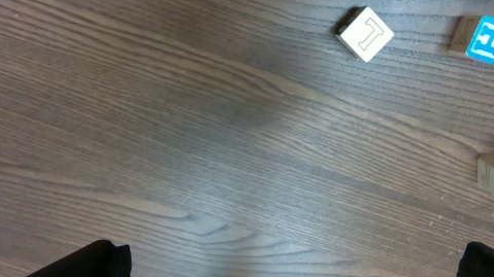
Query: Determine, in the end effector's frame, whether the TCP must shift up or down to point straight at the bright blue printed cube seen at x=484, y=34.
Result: up
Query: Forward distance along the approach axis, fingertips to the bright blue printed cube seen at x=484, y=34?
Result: 192 millimeters
